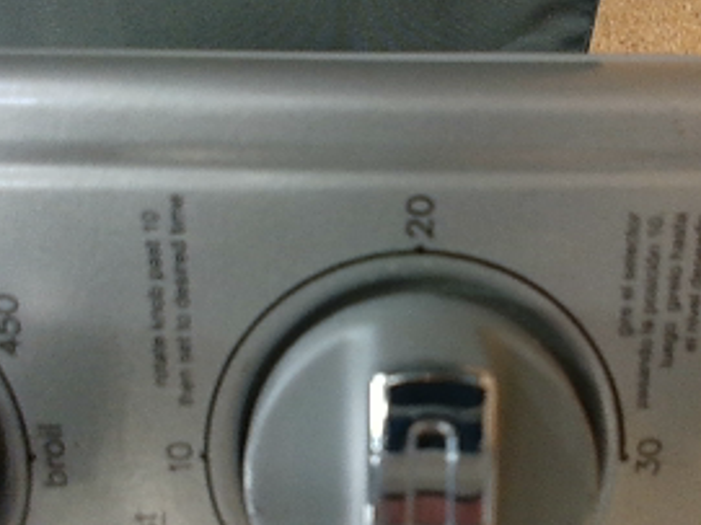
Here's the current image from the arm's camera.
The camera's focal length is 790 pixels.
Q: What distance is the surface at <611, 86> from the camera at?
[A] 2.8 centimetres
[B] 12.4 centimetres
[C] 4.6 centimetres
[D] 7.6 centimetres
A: [D] 7.6 centimetres
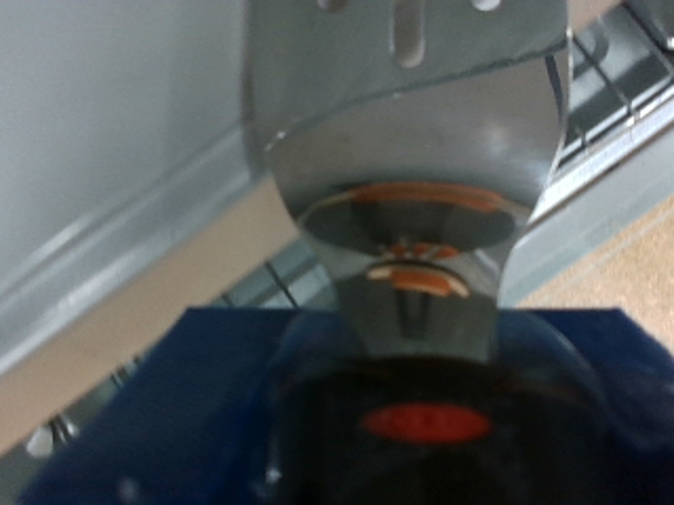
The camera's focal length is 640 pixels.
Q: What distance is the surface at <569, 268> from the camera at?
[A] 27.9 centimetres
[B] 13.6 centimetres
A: [A] 27.9 centimetres
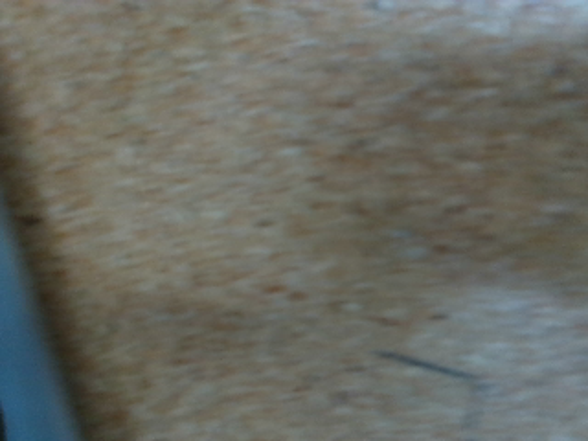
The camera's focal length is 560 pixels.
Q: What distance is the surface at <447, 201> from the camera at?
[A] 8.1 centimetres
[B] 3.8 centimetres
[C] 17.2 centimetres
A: [A] 8.1 centimetres
